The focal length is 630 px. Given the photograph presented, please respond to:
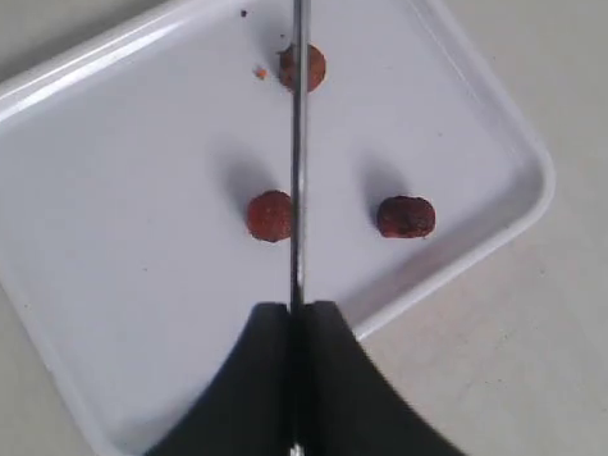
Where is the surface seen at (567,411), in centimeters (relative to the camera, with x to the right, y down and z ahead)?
(13.0, 9.0, 32.6)

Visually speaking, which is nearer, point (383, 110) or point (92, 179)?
point (92, 179)

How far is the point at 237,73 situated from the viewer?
0.324 metres

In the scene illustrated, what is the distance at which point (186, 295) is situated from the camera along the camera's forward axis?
30.5 cm

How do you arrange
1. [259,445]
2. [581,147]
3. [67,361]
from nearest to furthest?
[259,445], [67,361], [581,147]

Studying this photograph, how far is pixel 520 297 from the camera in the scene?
1.083ft

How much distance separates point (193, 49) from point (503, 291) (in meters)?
0.202

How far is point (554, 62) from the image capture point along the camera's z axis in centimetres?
35.3

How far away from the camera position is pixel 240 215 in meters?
0.314

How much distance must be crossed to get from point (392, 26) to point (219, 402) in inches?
11.60

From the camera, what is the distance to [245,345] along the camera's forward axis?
3.89 inches

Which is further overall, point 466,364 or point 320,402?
point 466,364

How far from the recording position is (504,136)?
33.9cm

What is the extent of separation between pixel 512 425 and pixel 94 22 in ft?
0.956

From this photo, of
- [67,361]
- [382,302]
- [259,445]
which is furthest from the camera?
[382,302]

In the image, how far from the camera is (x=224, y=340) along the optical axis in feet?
1.002

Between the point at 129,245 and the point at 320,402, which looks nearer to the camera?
the point at 320,402

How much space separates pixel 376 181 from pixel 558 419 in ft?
0.479

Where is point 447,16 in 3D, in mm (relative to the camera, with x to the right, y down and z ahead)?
(79, -116, 340)

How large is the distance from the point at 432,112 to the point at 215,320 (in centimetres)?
15.7

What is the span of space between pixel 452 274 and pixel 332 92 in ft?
0.368

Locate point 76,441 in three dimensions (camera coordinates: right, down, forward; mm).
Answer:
(-102, 95, 292)

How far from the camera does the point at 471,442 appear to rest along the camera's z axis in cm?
31.7
